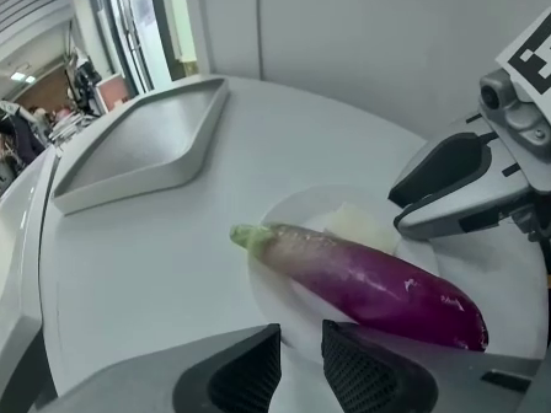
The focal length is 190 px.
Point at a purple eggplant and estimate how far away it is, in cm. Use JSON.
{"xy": [379, 290], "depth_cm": 9.7}
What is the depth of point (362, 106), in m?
0.463
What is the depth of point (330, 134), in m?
0.266
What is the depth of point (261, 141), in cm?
25.1
